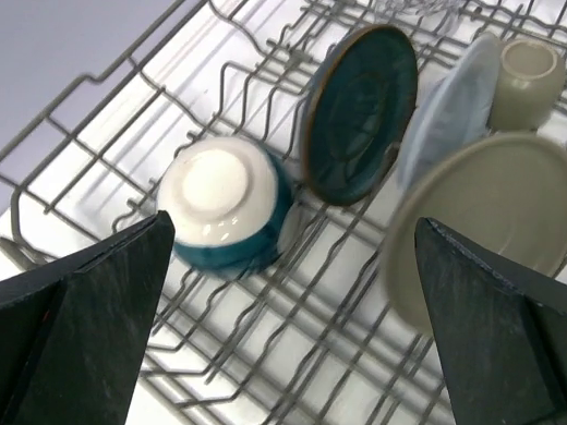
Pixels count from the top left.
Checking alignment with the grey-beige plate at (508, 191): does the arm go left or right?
Hmm, right.

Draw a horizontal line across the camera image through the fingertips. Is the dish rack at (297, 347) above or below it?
The dish rack at (297, 347) appears below the fingertips in the camera image.

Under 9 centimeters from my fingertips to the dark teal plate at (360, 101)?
no

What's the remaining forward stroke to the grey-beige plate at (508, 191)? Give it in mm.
78 millimeters or so.

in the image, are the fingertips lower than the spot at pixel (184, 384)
No.

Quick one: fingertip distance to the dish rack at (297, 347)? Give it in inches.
I'd put it at 7.9 inches.

